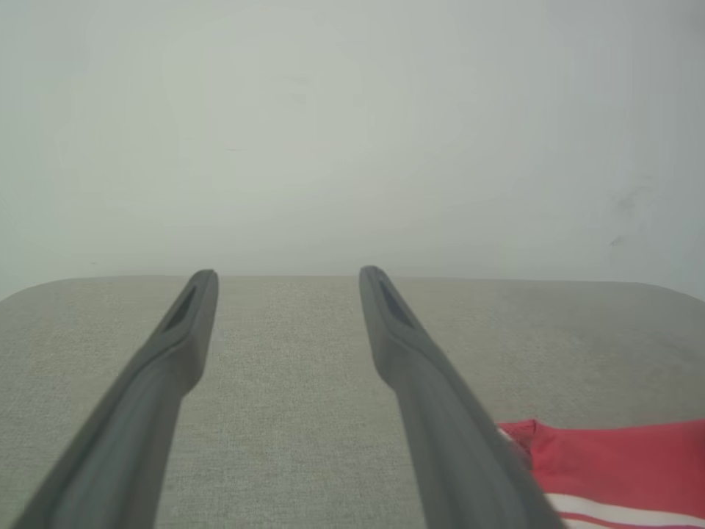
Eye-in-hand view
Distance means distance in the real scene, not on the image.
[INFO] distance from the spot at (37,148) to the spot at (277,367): 0.584 metres
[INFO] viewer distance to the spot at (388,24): 0.582 metres
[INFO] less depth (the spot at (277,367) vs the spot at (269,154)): the spot at (277,367)
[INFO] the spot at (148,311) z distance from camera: 0.397 metres
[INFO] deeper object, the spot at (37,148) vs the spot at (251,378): the spot at (37,148)
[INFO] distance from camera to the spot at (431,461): 0.063 metres
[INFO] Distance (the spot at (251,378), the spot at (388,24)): 0.582 metres
